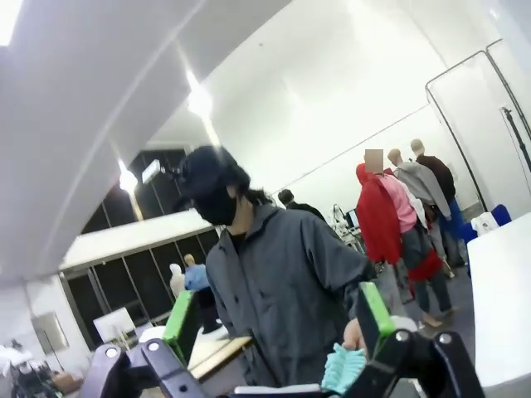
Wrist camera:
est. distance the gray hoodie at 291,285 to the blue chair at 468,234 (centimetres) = 183
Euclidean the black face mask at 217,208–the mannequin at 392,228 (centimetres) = 166
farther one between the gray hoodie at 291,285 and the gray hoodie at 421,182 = gray hoodie at 421,182
